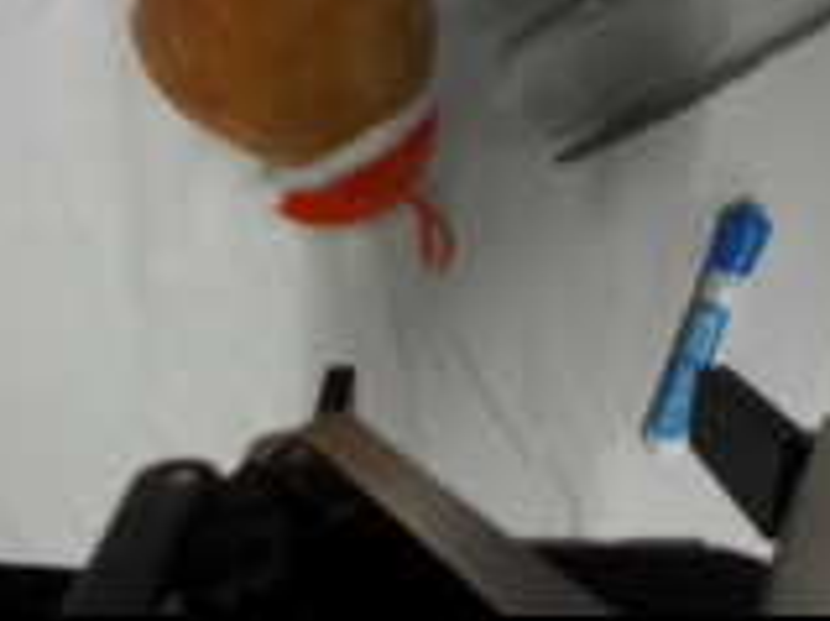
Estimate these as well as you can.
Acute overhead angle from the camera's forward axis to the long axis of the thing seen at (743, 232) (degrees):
7
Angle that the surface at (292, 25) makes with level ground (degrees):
15
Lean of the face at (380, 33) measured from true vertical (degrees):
50
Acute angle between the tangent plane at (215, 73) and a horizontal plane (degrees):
17
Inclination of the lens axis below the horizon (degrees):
69
